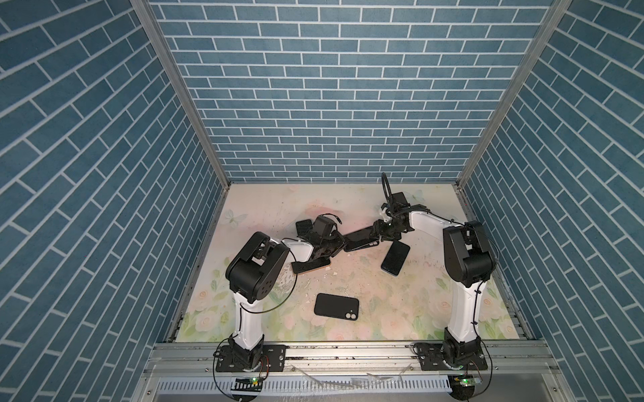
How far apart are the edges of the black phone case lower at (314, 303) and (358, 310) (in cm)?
15.3
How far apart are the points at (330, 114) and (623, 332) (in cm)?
103.8
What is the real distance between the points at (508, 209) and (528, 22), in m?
0.610
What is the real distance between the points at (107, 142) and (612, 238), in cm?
124.9
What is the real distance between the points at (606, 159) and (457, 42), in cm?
52.9
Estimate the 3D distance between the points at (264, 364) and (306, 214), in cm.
58.2
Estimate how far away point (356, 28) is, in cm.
76.2
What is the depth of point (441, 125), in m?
1.029
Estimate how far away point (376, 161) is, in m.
1.168
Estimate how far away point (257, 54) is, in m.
0.819
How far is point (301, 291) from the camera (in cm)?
89.3
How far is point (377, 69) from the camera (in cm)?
85.2
